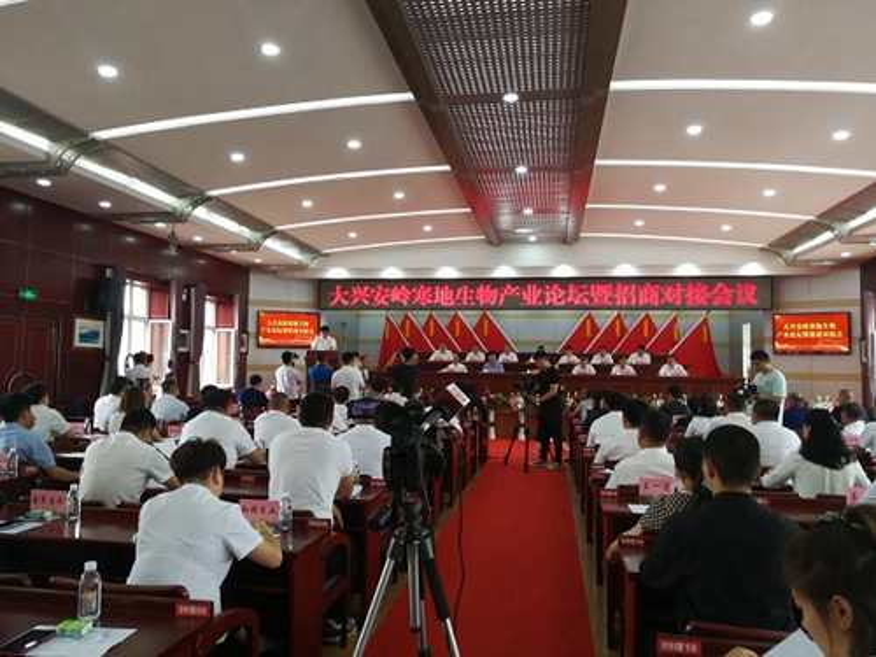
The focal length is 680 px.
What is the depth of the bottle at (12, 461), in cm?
490.0
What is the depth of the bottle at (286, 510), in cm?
307.6
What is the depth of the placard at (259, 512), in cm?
311.5
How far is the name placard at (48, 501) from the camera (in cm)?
330.6
